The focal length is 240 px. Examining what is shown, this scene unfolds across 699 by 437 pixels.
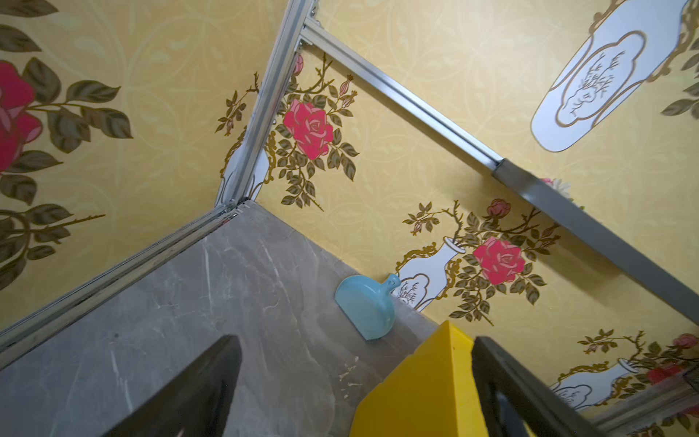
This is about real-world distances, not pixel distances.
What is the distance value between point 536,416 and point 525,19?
570 mm

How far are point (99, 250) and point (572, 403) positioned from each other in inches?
43.97

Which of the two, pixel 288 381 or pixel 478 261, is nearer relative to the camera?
pixel 288 381

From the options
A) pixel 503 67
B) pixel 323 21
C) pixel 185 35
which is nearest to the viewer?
pixel 185 35

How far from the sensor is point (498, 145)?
49.7 cm

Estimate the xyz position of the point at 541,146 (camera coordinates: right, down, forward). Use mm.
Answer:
(375, -122, 481)

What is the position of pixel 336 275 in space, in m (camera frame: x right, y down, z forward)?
(-0.035, 0.145, 0.596)

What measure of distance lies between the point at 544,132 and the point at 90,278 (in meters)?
0.808

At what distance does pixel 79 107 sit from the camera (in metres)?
0.248

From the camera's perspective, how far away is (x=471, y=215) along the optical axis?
564mm

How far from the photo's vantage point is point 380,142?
0.549 m

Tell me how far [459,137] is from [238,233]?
1.650 ft

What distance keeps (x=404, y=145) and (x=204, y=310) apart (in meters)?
0.475

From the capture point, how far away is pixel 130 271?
0.392 m

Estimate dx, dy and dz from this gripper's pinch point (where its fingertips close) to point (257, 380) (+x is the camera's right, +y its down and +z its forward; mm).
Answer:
(-133, 172, 251)

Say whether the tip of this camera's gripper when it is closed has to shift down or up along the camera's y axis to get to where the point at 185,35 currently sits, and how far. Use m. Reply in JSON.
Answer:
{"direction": "up", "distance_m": 0.260}

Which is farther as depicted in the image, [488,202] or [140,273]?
[488,202]

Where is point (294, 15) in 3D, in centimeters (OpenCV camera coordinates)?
(-10.6, -34.7, 45.9)

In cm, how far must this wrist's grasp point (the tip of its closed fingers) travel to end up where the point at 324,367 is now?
37.1

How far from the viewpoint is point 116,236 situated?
0.368 m

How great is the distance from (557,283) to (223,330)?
27.88 inches

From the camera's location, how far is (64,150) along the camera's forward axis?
0.255 m

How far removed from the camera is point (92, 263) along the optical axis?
353 millimetres

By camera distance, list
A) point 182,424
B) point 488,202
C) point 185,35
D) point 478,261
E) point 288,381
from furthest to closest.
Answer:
1. point 478,261
2. point 488,202
3. point 288,381
4. point 185,35
5. point 182,424

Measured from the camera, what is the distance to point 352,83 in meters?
0.521

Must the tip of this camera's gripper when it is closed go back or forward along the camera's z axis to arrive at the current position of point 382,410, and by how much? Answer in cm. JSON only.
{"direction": "forward", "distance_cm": 21.2}

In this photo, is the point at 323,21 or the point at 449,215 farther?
the point at 449,215
